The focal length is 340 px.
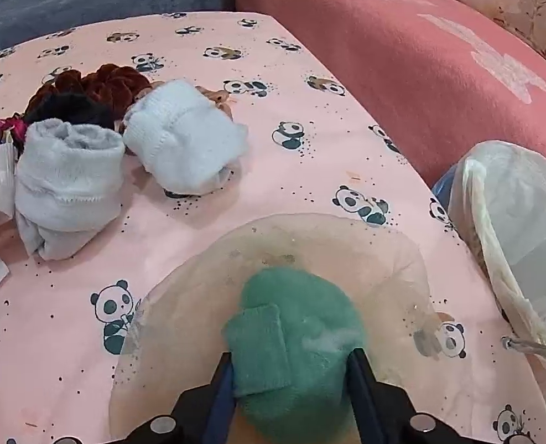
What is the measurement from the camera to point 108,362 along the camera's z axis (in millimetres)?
126

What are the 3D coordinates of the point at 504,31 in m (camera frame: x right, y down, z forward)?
(0.619, -0.565, 0.676)

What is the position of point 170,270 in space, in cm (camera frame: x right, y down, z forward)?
(-5.0, 2.3, 15.8)

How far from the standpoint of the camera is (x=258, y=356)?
10.7 cm

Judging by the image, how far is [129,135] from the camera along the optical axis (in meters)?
0.15

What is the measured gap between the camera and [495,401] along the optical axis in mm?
141

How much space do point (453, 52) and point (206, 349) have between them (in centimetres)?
44.1

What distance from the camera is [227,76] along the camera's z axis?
0.27 metres

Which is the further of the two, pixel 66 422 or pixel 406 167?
pixel 406 167

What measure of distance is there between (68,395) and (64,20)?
58.9 centimetres

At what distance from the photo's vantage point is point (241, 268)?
0.17m

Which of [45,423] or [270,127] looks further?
[270,127]

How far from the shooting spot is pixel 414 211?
0.21 metres

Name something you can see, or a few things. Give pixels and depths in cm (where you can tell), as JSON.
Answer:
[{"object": "clear plastic bag", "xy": [178, 331]}, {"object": "bin", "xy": [511, 210], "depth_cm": 33.7}, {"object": "panda-print table", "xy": [290, 77], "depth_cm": 28.9}, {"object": "green rolled sock", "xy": [295, 354], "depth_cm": 10.6}]

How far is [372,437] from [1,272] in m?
0.18

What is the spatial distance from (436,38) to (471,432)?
0.45 metres

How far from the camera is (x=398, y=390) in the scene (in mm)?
86

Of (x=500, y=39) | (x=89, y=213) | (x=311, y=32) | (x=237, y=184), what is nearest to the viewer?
(x=89, y=213)
